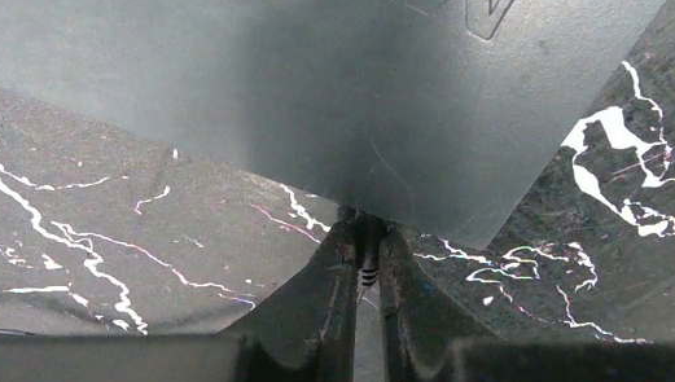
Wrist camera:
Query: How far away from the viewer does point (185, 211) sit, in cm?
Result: It's roughly 15.2 centimeters from the lens.
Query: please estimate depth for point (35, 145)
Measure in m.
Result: 0.142 meters from the camera.
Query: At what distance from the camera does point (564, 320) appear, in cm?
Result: The depth is 17.5 centimeters.
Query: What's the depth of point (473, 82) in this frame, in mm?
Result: Close to 99 millimeters.
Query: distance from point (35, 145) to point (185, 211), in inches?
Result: That's roughly 1.5 inches.
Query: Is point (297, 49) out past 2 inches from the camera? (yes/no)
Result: yes
